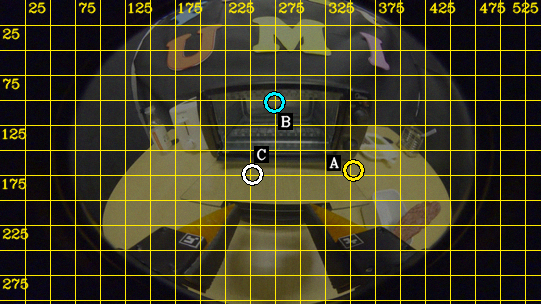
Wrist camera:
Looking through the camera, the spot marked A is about 29 cm away.
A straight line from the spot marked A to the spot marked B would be 36 cm long.
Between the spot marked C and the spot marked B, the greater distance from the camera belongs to the spot marked B.
